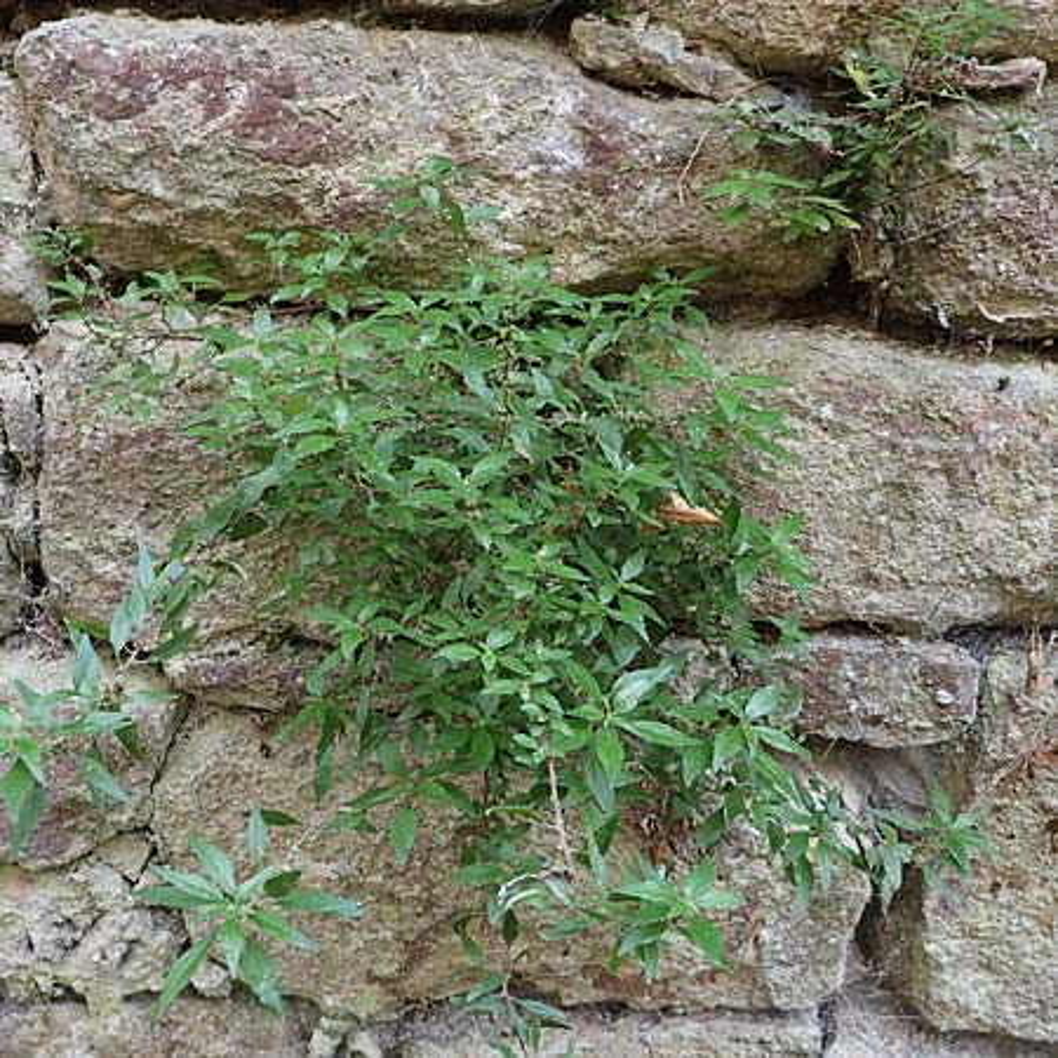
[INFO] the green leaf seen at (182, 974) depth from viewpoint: 30 inches
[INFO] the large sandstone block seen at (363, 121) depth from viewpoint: 35 inches
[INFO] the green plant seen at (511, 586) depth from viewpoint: 31 inches
